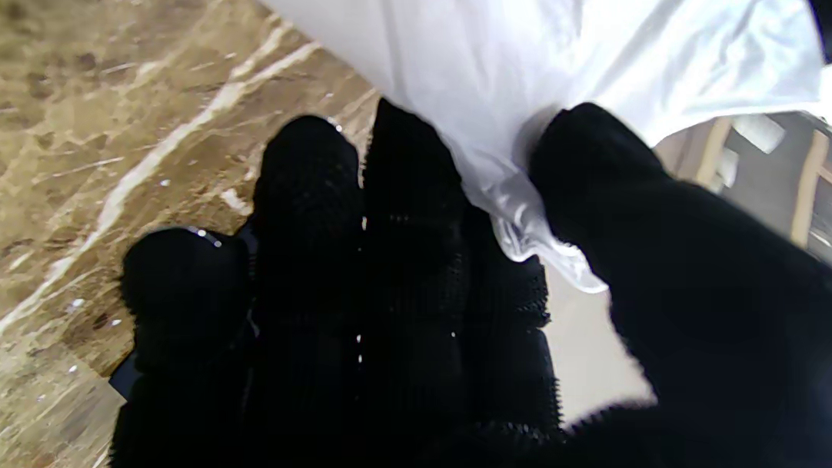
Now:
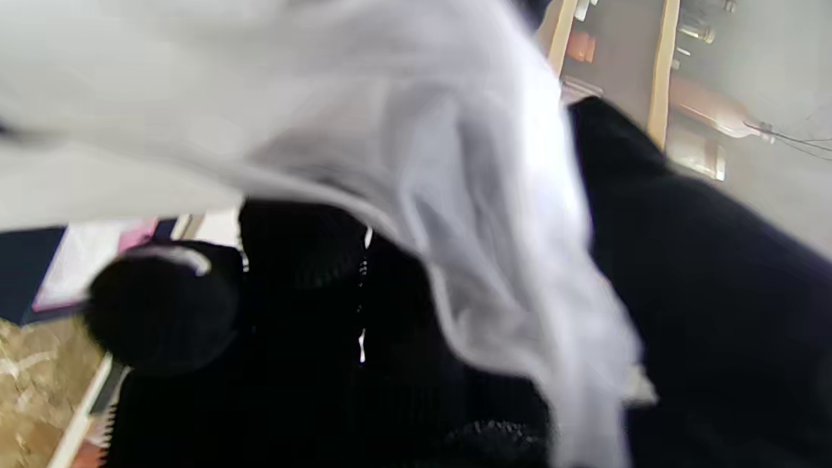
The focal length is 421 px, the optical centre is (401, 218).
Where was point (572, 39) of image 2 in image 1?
hidden
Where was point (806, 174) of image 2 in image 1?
out of view
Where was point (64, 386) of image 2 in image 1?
out of view
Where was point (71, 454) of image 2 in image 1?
out of view
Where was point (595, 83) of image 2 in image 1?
hidden
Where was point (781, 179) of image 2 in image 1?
out of view
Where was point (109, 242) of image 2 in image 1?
hidden
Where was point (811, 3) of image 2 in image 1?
out of view
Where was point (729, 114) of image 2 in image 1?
out of view
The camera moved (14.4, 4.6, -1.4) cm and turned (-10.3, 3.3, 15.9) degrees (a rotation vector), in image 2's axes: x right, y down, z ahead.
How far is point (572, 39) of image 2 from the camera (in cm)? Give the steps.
In image 1: hidden, so can't triangulate
Estimated depth ≈ 77.1 cm
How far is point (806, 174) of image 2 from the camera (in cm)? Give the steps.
In image 1: out of view, so can't triangulate
Estimated depth ≈ 75.4 cm
